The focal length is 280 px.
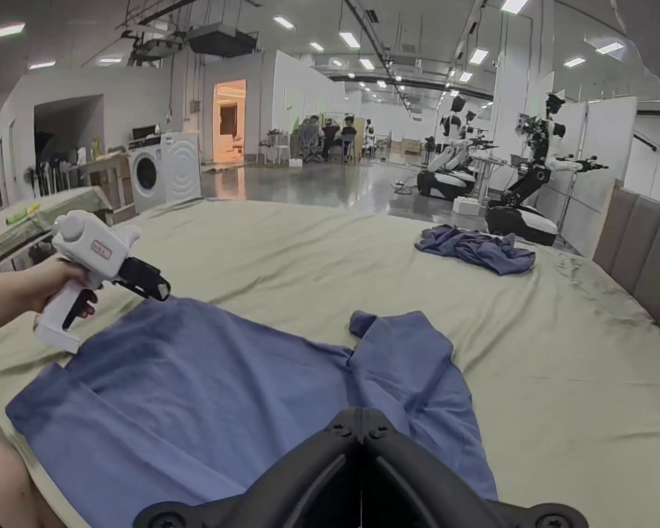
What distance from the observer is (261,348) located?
381mm

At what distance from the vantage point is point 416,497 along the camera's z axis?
54 millimetres

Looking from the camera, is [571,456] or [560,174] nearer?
[571,456]

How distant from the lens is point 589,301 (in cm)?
53.0

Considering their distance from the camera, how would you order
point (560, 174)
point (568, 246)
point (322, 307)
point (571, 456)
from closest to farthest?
point (571, 456), point (322, 307), point (568, 246), point (560, 174)

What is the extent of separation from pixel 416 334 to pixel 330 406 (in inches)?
6.72

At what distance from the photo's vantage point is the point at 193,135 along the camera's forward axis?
271.6cm

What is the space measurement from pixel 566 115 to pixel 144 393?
4483 millimetres

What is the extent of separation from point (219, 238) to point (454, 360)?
68.9 centimetres

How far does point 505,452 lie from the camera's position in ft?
0.73

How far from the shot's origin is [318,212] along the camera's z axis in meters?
1.04

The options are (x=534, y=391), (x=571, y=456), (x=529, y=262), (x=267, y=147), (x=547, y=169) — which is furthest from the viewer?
(x=267, y=147)

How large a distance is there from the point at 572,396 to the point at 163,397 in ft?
1.89

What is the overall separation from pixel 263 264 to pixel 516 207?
2.53 meters

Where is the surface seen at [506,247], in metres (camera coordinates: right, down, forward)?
(0.515, -0.059, 0.716)

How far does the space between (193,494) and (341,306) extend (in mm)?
368

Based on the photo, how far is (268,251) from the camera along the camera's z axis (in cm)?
69.6

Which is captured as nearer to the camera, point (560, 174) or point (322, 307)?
point (322, 307)

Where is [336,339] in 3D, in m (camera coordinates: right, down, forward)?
(0.009, 0.111, 0.407)

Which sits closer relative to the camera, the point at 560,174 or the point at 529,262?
the point at 529,262

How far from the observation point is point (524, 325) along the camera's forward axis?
1.449ft

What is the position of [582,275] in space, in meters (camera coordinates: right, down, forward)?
(0.846, 0.013, 0.686)

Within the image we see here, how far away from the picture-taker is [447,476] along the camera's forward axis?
0.186 ft
